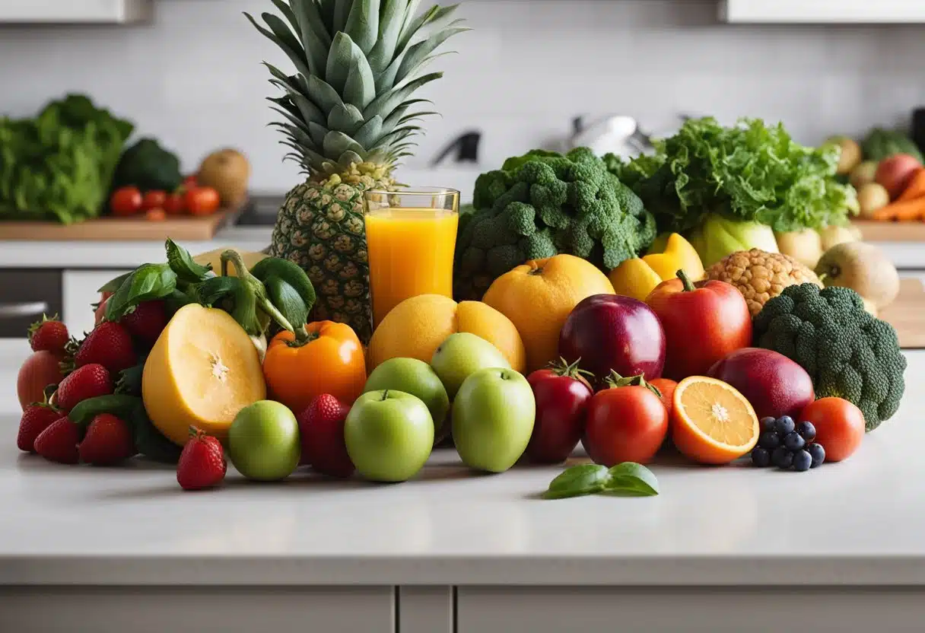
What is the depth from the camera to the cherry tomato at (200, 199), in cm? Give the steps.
Opposite edges: (184, 201), (220, 201)
Physical span parallel to the image plane ≈ 12.2 cm
Apparent span = 220 − 184 = 36 px
Focal length ≈ 1030 px
Distance from the camera = focal length × physical span ÷ apparent span = 1030 × 12.2 ÷ 36 = 349.1 cm
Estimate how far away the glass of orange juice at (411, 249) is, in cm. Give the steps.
Opposite edges: (377, 189), (377, 326)
Physical span parallel to the image plane ≈ 19.3 cm
Apparent span = 326 − 189 = 137 px
Distance from the camera = focal length × physical span ÷ apparent span = 1030 × 19.3 ÷ 137 = 145.1 cm
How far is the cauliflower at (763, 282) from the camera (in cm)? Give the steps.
Opposite edges: (705, 272), (822, 285)
Physical span parallel to the image plane ≈ 17.6 cm
Apparent span = √((822 − 705)² + (285 − 272)²) = 118 px
Distance from the camera = focal length × physical span ÷ apparent span = 1030 × 17.6 ÷ 118 = 153.6 cm
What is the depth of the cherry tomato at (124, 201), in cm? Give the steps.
Opposite edges: (109, 201), (143, 201)
Physical span parallel to the image plane ≈ 11.3 cm
Apparent span = 143 − 109 = 34 px
Distance from the camera = focal length × physical span ÷ apparent span = 1030 × 11.3 ÷ 34 = 342.3 cm
